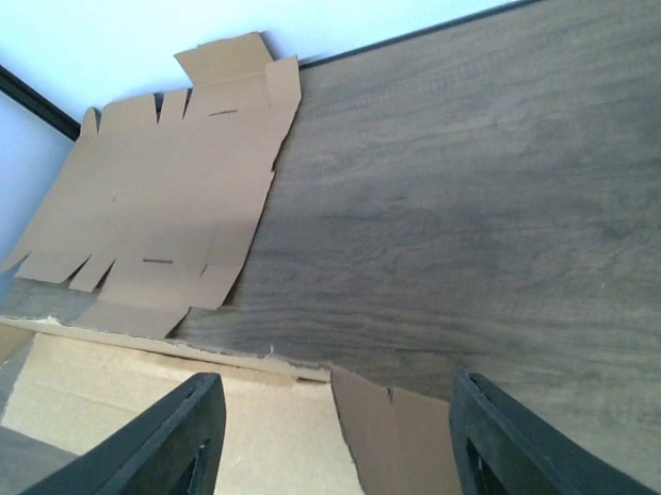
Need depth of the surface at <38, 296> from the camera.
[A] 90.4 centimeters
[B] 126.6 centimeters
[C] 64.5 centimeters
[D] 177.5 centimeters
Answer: C
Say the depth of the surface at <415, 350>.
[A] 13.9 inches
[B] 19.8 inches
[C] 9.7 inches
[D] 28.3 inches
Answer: A
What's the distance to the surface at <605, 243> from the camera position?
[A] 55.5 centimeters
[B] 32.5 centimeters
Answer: B
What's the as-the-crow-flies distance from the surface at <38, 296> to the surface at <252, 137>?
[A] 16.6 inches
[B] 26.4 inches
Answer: A
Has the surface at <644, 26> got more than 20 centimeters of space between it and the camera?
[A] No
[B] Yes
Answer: B
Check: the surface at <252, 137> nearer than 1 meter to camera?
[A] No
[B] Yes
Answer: B
